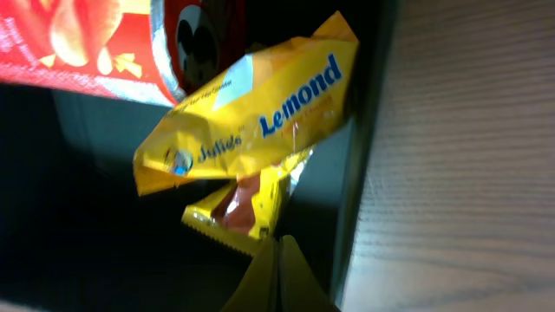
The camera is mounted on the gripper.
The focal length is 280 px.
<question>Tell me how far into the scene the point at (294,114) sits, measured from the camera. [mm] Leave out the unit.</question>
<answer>90</answer>
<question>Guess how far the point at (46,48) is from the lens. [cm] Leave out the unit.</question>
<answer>9.2</answer>
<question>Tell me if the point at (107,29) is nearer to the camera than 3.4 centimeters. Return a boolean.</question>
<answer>False</answer>
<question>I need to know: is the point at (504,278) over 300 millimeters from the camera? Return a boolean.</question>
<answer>False</answer>
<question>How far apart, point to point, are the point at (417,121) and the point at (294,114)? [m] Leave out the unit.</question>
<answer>0.081</answer>
